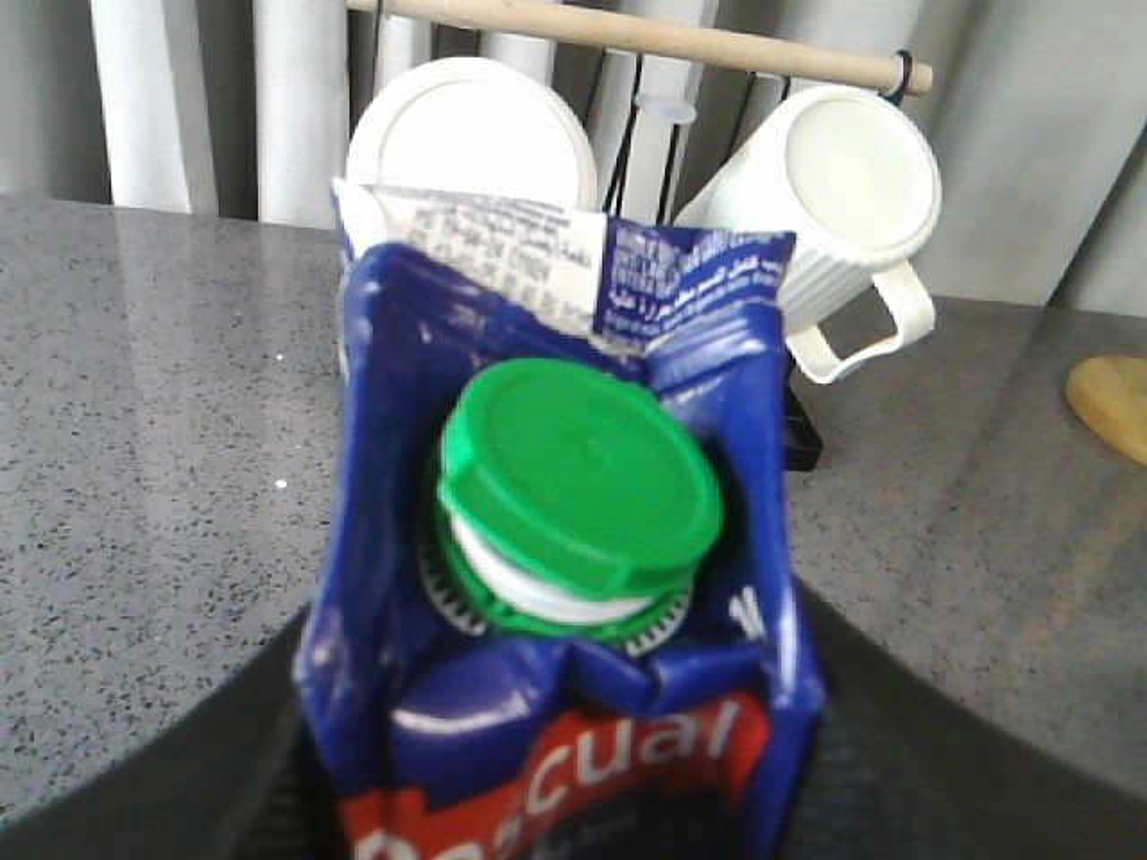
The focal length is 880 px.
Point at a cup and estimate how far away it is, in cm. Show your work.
Position in the image: (837, 171)
Edge pixels: (757, 129), (929, 331)
Size in the image = sqrt((929 - 757)^2 + (331 - 129)^2) = 265 px
Actual size ≈ 10.0 cm
Depth = focal length * actual size / size in the image = 880 * 10.0 / 265 = 33.2 cm
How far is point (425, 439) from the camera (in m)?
0.10
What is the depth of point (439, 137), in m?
0.30
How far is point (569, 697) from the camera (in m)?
0.09
